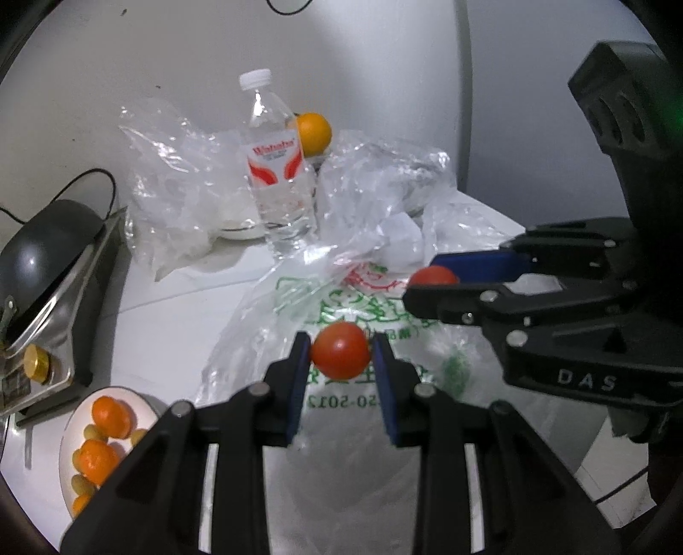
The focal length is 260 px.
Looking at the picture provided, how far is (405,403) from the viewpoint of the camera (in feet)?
0.24

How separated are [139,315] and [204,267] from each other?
119mm

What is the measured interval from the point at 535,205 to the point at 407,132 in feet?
1.33

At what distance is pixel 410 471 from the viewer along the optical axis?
136 mm

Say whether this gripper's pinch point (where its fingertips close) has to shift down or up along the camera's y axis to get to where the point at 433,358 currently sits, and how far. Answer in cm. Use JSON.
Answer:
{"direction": "down", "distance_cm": 3.5}

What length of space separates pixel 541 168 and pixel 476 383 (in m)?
0.48

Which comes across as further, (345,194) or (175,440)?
(345,194)

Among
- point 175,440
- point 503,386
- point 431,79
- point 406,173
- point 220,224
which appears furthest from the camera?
point 431,79

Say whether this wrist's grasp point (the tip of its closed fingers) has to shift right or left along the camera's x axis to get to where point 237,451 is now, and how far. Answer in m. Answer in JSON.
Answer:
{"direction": "left", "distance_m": 0.025}

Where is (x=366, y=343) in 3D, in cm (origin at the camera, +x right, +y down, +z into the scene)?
(1.2, 3.1, 11.7)

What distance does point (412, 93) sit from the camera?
57.7 centimetres

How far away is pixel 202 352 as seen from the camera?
0.23 metres

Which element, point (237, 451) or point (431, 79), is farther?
point (431, 79)

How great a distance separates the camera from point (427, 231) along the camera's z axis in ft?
0.78

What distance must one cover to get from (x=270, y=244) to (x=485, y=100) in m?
0.54

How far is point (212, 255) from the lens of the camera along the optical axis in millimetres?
357

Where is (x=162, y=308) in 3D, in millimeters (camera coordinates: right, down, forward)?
(-228, 42, 282)

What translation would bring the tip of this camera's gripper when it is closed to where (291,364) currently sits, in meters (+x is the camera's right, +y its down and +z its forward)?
(-0.018, -0.001, -0.036)

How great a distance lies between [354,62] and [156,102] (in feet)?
1.50

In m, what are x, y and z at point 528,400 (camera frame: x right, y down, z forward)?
(0.153, 0.100, 0.152)

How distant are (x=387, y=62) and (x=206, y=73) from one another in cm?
43.8

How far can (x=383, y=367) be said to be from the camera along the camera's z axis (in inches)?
3.76

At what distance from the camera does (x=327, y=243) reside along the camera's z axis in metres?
0.23

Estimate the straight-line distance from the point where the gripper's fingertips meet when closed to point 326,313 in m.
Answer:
0.12

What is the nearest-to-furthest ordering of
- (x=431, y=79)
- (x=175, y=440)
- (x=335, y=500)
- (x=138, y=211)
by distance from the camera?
(x=175, y=440) → (x=335, y=500) → (x=138, y=211) → (x=431, y=79)

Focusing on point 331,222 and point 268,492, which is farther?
point 331,222

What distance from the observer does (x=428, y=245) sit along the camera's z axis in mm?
236
